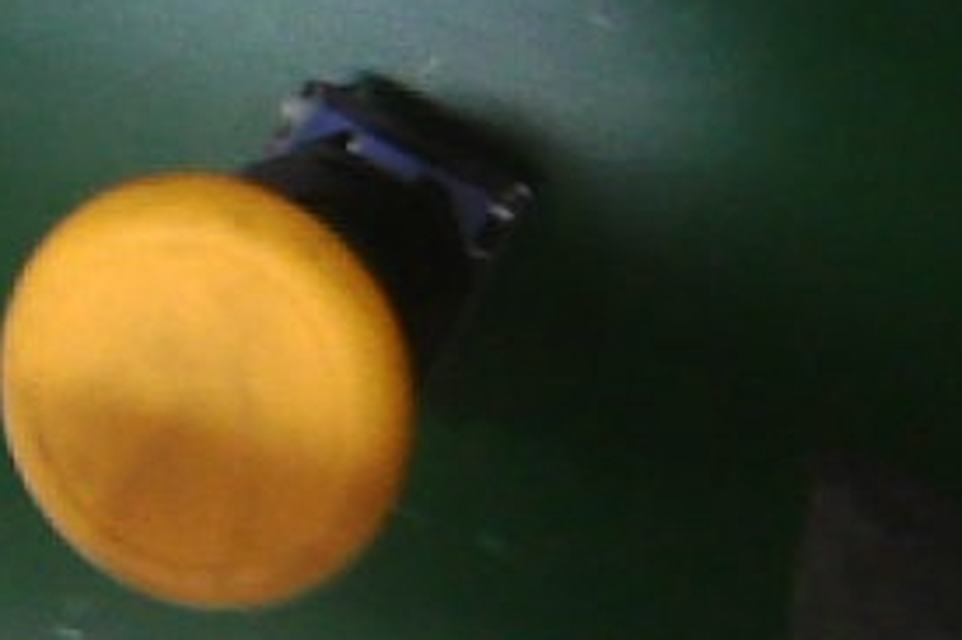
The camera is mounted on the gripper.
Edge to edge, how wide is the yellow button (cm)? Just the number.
3.7

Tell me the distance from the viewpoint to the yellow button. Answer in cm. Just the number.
14.4

